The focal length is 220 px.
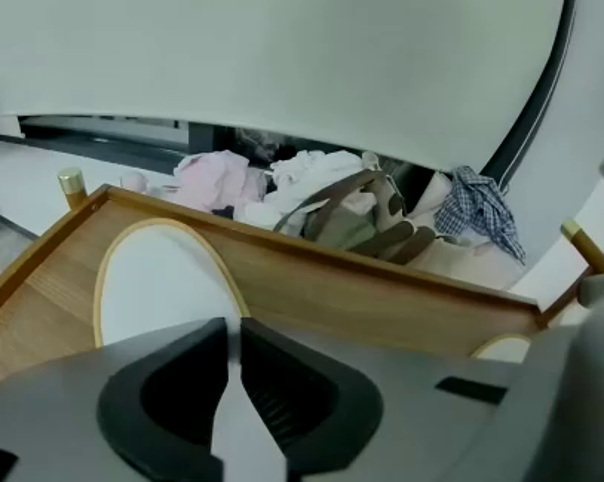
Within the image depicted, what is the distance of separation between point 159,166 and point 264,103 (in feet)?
1.422

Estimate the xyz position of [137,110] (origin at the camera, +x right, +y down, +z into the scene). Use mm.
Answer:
(-412, -342, 411)

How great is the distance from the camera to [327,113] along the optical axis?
496 millimetres

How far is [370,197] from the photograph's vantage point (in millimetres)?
498

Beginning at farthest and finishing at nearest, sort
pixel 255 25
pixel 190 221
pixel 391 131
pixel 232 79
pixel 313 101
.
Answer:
pixel 391 131, pixel 313 101, pixel 232 79, pixel 255 25, pixel 190 221

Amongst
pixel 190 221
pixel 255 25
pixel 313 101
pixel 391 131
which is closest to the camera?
pixel 190 221

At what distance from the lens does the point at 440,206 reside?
616mm

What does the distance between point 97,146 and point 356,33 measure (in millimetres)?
929

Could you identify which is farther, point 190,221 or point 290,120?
point 290,120

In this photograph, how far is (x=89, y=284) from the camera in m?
0.122

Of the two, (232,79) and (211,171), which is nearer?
(232,79)

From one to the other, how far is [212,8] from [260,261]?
51.3 centimetres

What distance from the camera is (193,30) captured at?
1.019 feet

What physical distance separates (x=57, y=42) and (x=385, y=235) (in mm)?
955

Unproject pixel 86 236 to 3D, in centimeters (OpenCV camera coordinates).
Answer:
(-19.2, 0.2, 14.2)

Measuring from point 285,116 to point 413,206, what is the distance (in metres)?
0.534

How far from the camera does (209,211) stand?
0.518 m

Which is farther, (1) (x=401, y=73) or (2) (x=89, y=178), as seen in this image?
(2) (x=89, y=178)

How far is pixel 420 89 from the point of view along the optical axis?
463 mm

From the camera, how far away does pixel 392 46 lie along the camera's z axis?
1.271 feet

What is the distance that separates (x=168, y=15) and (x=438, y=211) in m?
0.829

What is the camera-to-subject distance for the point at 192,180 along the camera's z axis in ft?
1.652

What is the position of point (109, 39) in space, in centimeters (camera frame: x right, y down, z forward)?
(-42.0, -48.2, 26.4)
